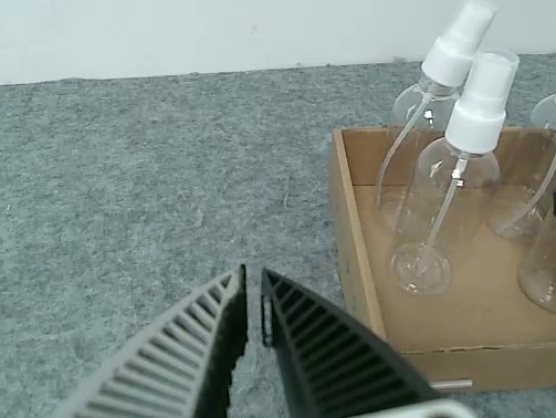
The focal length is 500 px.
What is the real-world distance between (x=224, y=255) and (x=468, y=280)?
0.549 feet

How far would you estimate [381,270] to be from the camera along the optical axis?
0.35 meters

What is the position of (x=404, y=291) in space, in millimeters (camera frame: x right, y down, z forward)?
(85, 55, 332)

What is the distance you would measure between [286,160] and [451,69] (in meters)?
0.17

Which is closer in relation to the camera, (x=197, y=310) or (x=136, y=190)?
(x=197, y=310)

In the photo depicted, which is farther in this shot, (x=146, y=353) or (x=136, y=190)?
(x=136, y=190)

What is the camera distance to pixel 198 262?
1.126 ft

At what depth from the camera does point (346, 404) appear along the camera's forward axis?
85 millimetres

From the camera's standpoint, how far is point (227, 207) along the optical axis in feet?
1.24

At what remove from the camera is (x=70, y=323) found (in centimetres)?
31.4

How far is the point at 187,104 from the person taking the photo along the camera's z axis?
46.7 cm

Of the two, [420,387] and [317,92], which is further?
[317,92]

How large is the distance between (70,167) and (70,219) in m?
0.06

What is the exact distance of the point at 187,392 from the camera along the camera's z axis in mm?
88

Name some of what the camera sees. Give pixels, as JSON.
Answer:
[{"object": "cardboard box", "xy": [352, 229]}]

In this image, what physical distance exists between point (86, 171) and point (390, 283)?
251 millimetres

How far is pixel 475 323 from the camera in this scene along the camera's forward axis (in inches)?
12.34

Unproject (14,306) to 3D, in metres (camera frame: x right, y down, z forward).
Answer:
(-0.164, 0.061, 0.322)
